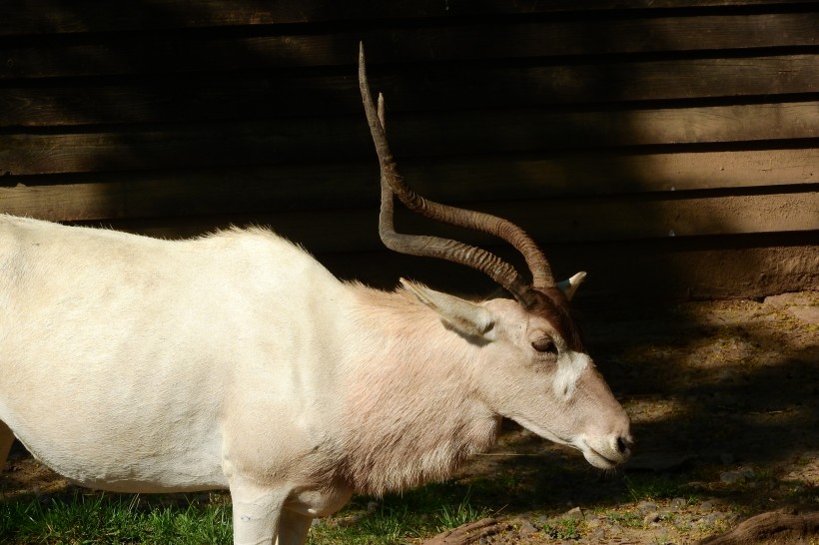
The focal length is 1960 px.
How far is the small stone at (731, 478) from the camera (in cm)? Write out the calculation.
Endpoints: (720, 479), (745, 476)
Physical span: about 15.8 cm
Span in pixels = sqrt((745 - 720)^2 + (479 - 476)^2) = 25 px
Distance from the camera = focal length * physical span / span in pixels = 1960 * 15.8 / 25 = 1238.7 cm
